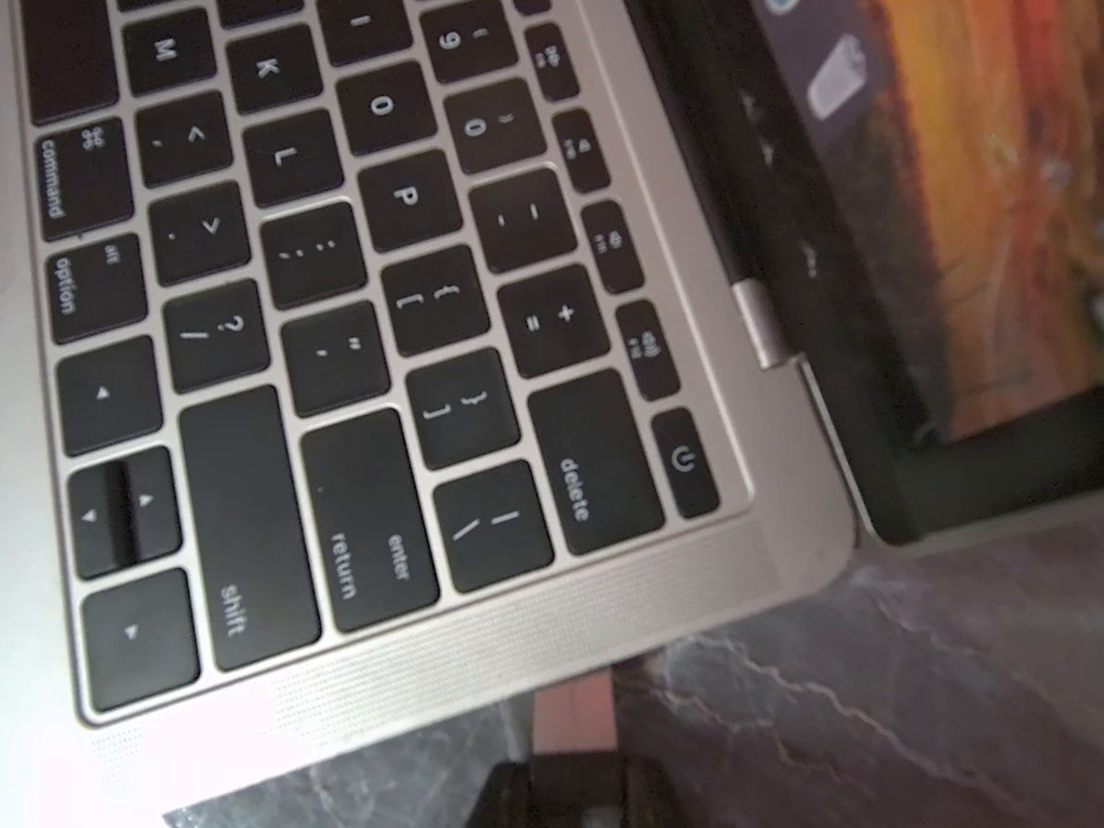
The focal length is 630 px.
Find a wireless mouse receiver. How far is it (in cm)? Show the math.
Pixel: (575, 714)
Edge pixels: (533, 718), (615, 710)
Apparent size = sqrt((615 - 533)**2 + (718 - 710)**2) = 82 px
Real size ~ 1.2 cm
Depth = focal length * real size / apparent size = 630 * 1.2 / 82 = 9.2 cm
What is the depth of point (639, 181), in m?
0.109
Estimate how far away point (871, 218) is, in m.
0.086
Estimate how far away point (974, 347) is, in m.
0.078
